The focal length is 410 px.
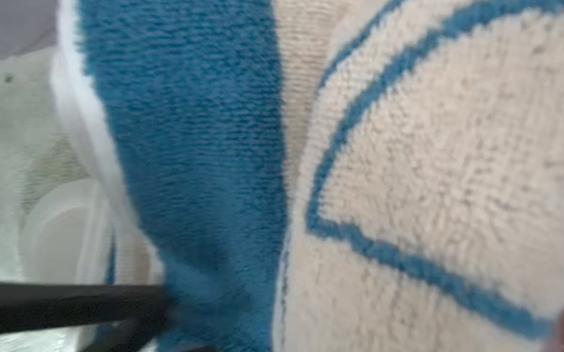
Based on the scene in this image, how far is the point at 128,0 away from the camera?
11.1 cm

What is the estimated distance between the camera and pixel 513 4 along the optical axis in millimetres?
57

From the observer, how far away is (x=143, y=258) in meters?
0.146

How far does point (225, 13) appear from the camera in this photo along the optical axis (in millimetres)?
114

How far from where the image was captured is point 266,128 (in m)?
0.117

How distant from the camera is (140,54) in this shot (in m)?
0.111

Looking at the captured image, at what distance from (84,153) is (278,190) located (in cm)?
5.4

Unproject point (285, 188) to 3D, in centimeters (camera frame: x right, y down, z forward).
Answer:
(0.2, 0.4, 12.2)

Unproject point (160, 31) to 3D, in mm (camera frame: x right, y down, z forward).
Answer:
(-30, -35, 112)

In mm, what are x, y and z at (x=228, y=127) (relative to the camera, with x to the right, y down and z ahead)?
(-14, -12, 117)

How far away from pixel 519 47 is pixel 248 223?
0.091 meters

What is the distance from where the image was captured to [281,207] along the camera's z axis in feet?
0.409

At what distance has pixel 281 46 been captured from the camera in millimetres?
113

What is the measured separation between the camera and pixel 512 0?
5.7 cm

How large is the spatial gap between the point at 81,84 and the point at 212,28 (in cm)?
3.5
